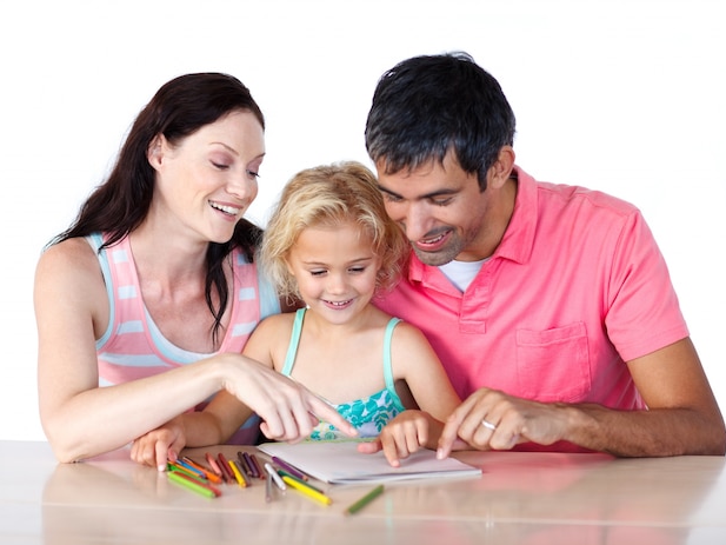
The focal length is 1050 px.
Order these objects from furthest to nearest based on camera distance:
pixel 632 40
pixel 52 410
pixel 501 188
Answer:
pixel 632 40 → pixel 501 188 → pixel 52 410

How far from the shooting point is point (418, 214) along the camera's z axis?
7.00 feet

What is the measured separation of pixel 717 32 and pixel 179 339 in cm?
308

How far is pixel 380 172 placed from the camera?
216 cm

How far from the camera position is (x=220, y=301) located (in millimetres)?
2404

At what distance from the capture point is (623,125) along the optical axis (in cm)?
449

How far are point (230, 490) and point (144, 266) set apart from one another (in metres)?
0.79

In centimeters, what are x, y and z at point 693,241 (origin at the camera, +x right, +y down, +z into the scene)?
(144, -13, 455)

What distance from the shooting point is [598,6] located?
4.47 m

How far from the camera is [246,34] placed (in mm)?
4602

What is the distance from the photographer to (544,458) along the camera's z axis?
1971mm

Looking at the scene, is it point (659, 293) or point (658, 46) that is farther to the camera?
point (658, 46)

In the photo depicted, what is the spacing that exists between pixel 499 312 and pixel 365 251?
336mm

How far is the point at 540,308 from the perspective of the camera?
234 cm

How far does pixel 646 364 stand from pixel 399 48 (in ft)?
8.60

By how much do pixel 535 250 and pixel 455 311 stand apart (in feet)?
0.74

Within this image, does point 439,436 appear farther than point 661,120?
No

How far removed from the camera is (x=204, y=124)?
2.25 metres

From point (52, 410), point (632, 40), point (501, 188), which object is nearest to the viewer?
point (52, 410)

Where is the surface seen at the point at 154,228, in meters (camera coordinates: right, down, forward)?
(-0.47, -0.10, 2.35)

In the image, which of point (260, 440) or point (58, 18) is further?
point (58, 18)

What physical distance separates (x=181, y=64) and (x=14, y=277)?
4.16ft

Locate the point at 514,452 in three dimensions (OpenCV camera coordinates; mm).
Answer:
(296, 351, 2041)
